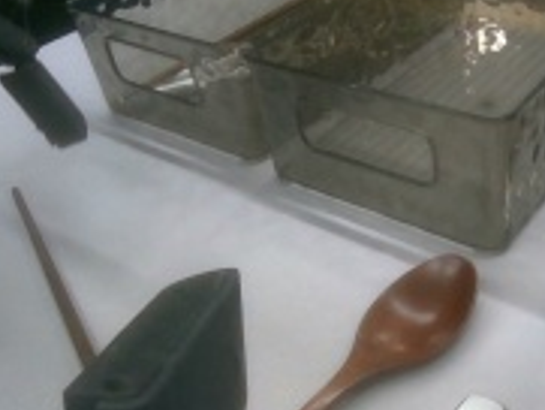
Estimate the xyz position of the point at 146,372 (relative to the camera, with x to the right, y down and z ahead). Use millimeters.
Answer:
(-13, 18, 73)

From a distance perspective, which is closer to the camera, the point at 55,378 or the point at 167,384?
the point at 167,384

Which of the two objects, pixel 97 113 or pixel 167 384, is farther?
pixel 97 113

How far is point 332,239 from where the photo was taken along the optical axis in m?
0.344

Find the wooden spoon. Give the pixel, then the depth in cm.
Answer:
(356,357), 26.1 cm

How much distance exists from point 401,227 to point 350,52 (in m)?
0.147

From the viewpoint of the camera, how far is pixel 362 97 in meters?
0.308

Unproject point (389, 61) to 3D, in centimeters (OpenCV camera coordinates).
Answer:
(8.4, -10.1, 46.9)

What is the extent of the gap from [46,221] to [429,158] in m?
0.226

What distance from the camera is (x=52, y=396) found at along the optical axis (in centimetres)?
29.6

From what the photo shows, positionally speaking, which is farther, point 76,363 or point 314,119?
point 314,119

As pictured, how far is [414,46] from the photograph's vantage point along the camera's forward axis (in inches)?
19.13

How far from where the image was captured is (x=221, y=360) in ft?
0.289

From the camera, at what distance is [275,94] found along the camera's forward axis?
35.4 cm

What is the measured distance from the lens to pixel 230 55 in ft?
1.217

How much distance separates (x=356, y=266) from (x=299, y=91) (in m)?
0.092

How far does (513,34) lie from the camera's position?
0.493 metres

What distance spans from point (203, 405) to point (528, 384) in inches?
8.04
